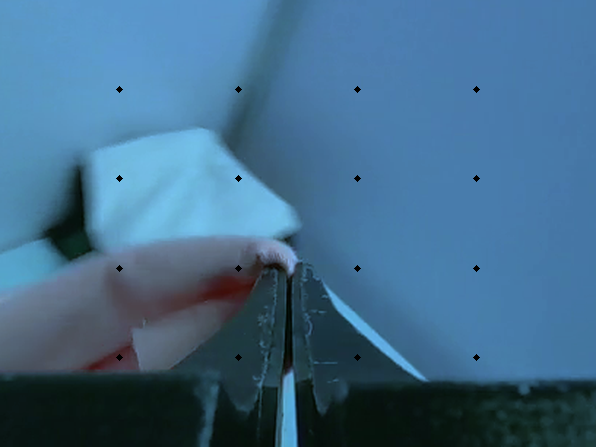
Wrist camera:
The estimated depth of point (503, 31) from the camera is 69cm.
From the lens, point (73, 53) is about 63cm away.
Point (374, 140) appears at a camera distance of 84cm.
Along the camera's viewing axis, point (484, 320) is 83cm out.
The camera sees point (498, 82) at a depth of 71cm.
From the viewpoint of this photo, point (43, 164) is 70cm away.
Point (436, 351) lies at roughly 89cm from the camera.
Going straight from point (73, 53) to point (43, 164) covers 15cm.
